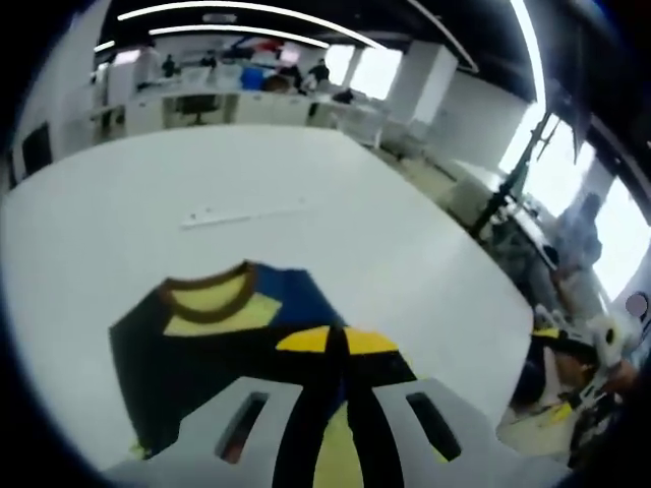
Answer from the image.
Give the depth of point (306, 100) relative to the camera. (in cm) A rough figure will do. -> 199 cm
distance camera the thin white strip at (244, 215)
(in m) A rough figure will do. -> 0.38 m
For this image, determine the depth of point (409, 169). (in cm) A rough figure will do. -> 361 cm
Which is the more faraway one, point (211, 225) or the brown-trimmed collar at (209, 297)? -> Point (211, 225)
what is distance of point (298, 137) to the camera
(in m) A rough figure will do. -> 0.79 m
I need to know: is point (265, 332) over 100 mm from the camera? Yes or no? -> Yes
